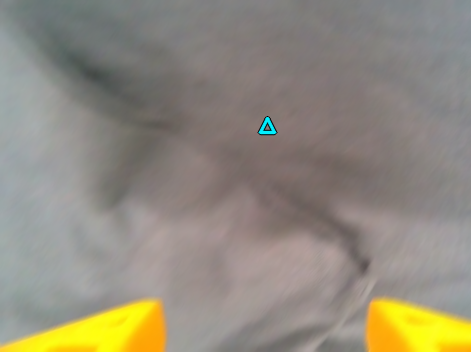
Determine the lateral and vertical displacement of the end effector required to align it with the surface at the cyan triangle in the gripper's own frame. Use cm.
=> 0.1 centimeters right, 3.4 centimeters up
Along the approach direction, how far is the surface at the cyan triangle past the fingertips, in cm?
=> 5.4 centimeters
